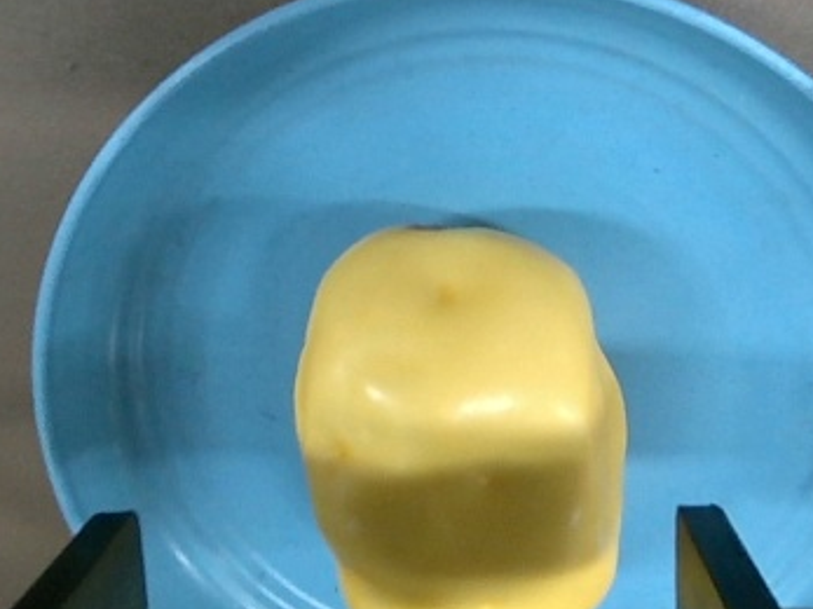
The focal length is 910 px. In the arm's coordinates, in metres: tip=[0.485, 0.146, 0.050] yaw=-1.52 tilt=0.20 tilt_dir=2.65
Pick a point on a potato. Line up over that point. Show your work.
Potato: pixel (460, 448)
Going straight down, the gripper lands at: (417, 516)
Gap right in the picture ~ 0.008 m
Gap up in the picture ~ 0.014 m
Picture right, in the arm's axes = (cos(yaw), sin(yaw)) = (cos(-1.52), sin(-1.52)) = (0.051, -0.999)
Picture up, in the arm's axes = (-sin(yaw), cos(yaw)) = (0.999, 0.051)
Move = gap right * picture right + gap up * picture up = 0.008 * (0.051, -0.999) + 0.014 * (0.999, 0.051) = (0.014, -0.007) m
Goal = tip + move = (0.485, 0.146) + (0.014, -0.007) = (0.499, 0.139) m
Length of the move = sqrt(0.014**2 + (-0.007)**2) = 0.016 m
Lined up to begin with (within 0.02 m)? 0.016 < 0.02, so yes
